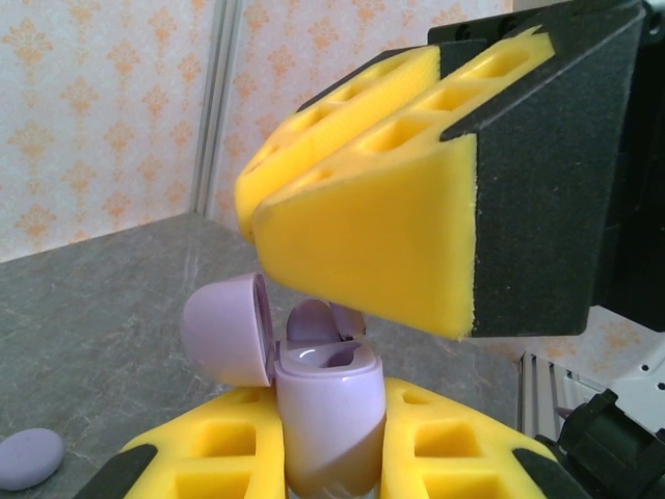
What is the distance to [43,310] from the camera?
1.642ft

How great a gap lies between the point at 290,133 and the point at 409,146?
0.042 metres

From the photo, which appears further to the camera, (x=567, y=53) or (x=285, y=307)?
(x=285, y=307)

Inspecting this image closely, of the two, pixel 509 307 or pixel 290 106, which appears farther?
pixel 290 106

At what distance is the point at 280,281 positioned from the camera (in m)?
0.075

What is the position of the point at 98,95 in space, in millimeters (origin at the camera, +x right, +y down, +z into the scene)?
(-354, -240, 625)

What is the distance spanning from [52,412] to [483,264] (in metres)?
0.454

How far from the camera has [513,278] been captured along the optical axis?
6.8cm

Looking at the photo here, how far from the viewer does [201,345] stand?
0.071m

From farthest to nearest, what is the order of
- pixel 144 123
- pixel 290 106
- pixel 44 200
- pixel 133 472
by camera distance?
pixel 290 106 → pixel 144 123 → pixel 44 200 → pixel 133 472

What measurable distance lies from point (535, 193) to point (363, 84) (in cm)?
5.6

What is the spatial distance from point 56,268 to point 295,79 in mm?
511

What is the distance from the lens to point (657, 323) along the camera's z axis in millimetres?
88

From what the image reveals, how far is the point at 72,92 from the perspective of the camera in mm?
590

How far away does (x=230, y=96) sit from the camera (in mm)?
828

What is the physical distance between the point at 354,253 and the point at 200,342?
31mm

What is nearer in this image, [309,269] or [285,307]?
[309,269]

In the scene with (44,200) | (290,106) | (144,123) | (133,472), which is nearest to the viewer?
(133,472)

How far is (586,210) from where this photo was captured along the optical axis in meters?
0.069

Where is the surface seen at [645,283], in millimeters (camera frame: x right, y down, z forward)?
(69, 7, 88)

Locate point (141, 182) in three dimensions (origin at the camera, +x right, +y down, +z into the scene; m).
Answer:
(-0.350, -0.128, 0.767)

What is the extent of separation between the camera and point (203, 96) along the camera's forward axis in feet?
2.691

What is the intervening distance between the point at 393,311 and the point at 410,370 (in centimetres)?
55.1
